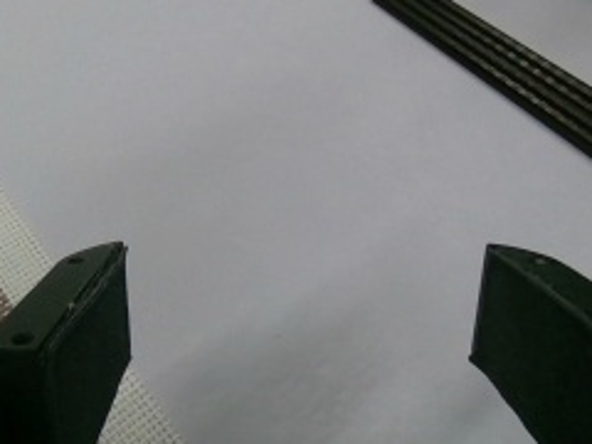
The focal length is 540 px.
pixel [141, 119] depth from viewpoint	165 mm
farther of pixel [292, 376] and pixel [534, 260]	pixel [292, 376]
spatial distance pixel [292, 376] to pixel [534, 260]	62 mm
pixel [408, 267] camera distance	144 mm
far object pixel [452, 151] vs pixel [122, 250]	pixel [452, 151]
pixel [314, 104] z-depth	172 mm
